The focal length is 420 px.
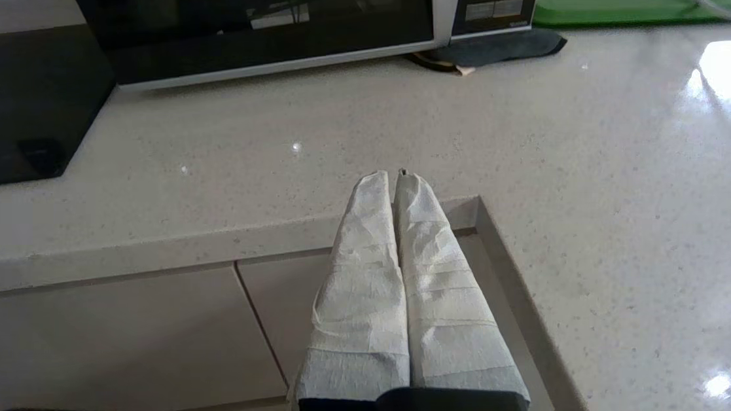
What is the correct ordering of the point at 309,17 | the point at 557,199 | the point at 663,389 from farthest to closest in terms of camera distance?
1. the point at 309,17
2. the point at 557,199
3. the point at 663,389

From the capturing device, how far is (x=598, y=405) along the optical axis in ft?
0.763

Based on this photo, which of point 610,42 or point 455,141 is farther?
point 610,42

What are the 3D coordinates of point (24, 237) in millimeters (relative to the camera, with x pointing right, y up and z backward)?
(-301, -28, -354)

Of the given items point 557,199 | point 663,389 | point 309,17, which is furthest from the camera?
point 309,17

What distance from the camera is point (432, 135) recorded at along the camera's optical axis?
0.420 meters

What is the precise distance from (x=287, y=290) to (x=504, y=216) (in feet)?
0.678

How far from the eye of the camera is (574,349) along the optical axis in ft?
0.839

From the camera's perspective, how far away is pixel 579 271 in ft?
0.970

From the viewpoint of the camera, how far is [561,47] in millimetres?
525

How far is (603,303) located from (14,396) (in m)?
0.617

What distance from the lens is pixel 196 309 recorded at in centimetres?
40.1

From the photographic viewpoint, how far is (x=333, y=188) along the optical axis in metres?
0.371

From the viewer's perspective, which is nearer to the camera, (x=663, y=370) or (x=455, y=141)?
(x=663, y=370)

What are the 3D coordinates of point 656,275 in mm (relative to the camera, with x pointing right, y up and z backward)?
(197, -47, -291)

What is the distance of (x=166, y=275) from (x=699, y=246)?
0.420m

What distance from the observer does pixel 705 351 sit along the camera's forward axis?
252 millimetres

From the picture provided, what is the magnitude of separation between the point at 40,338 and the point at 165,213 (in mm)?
194

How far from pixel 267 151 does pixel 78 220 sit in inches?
7.16

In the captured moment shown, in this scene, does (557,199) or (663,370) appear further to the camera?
(557,199)

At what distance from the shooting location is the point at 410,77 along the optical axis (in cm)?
50.7

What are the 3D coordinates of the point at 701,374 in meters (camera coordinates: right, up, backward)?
(0.190, -0.096, -0.242)

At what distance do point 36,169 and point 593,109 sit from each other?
57.7cm
